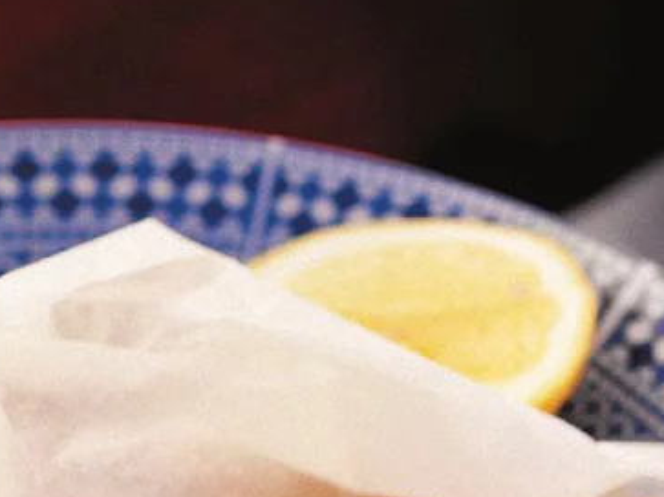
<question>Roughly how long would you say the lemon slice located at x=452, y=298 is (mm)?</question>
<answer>Roughly 62 millimeters</answer>
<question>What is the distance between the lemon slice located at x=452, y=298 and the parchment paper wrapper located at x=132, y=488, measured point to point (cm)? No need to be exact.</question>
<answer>Roughly 8 centimeters</answer>
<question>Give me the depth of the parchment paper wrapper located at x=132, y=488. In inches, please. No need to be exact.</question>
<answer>Roughly 17 inches</answer>
